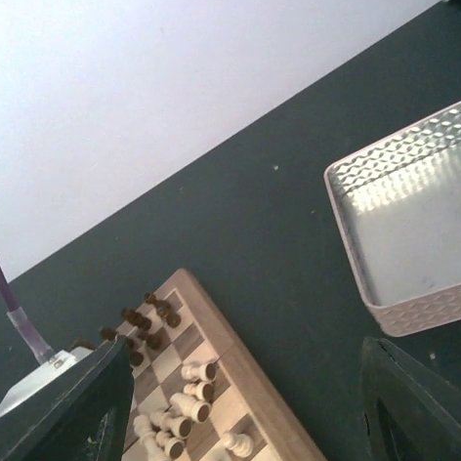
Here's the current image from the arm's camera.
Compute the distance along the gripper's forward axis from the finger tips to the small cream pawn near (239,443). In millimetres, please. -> It's 109 mm.
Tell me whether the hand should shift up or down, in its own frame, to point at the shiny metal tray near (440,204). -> It's down in the gripper's frame.
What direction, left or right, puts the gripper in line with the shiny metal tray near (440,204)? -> Right, judging by the image.
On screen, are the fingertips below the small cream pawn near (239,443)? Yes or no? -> No.
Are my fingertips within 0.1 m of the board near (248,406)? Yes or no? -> no
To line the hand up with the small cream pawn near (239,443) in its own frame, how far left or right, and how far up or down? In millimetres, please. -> The gripper should go 1 mm left and 189 mm down.
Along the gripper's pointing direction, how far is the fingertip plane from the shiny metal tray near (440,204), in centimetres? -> Roughly 25.4 cm.
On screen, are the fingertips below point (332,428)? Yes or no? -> No.
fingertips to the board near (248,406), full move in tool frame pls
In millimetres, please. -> The fingertips will meet the board near (248,406) after a gripper-frame move of 6 mm right, 191 mm down and 142 mm forward.
